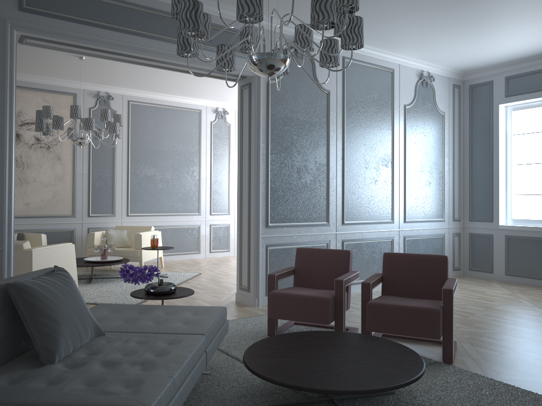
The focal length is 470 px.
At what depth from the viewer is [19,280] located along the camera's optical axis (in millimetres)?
1849

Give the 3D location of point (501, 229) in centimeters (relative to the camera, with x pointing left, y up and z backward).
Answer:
(-293, -44, -597)

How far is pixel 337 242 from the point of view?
5.04 meters

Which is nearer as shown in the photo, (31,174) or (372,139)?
(372,139)

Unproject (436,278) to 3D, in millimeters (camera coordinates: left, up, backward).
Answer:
(-1153, -585, -3261)

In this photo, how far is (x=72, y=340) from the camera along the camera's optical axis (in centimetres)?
192

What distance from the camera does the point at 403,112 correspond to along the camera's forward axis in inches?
224

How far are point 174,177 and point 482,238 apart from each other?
189 inches

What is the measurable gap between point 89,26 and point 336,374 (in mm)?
3059

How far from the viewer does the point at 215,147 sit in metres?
8.32

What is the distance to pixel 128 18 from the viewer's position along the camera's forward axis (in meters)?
3.75

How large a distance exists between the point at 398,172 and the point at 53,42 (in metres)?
3.90

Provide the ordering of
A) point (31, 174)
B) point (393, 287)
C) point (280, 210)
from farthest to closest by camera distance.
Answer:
point (31, 174) > point (280, 210) > point (393, 287)

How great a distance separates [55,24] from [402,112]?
12.8 ft

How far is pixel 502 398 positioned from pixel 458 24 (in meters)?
3.57

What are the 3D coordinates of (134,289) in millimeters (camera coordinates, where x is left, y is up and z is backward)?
(1511, -1050, -5204)

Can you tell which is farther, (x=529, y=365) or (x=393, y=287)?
(x=393, y=287)

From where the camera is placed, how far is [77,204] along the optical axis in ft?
22.8

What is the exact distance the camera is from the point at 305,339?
2.58 meters

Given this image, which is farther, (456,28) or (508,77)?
(508,77)

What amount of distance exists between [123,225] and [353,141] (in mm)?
4037

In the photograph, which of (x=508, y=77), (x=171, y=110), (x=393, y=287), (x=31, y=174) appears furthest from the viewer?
(x=171, y=110)

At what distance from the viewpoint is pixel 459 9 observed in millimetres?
4240
